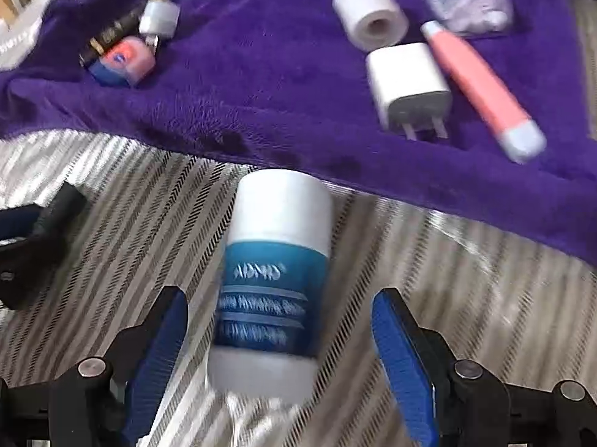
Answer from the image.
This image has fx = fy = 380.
A gripper closing on the white jar needs an opening of about 32mm.
From the camera's viewpoint, the closer of the purple towel seen at (x=260, y=78) and the white jar is the white jar.
A string stretched from the purple towel seen at (x=260, y=78) to the white jar seen at (x=277, y=244) would measure 105mm.
